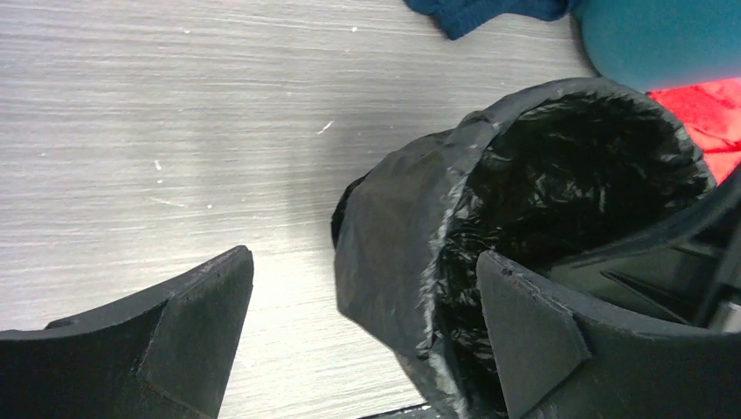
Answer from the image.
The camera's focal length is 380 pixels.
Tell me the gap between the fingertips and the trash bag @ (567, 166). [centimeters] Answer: 27.6 cm.
